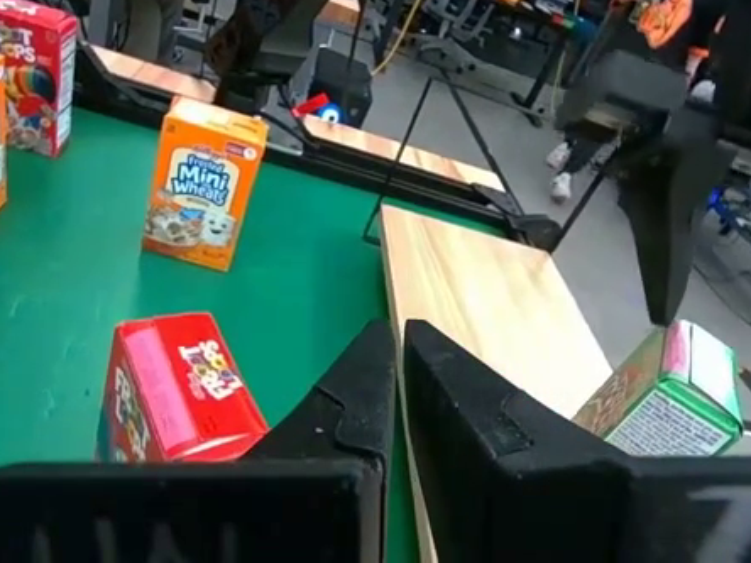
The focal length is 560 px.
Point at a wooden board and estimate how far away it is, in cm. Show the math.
Location: (474, 283)
Endpoints: (384, 257), (604, 356)
Span in pixels = sqrt((604 - 384)**2 + (356 - 257)**2) = 241 px
Actual span ~ 20.7 cm
Distance from the camera = focal length * actual span / span in pixels = 560 * 20.7 / 241 = 48.1 cm
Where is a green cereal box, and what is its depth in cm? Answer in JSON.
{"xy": [662, 409], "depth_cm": 25.3}
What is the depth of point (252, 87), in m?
0.600
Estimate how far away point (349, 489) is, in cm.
3.5
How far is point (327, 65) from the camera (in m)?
2.050
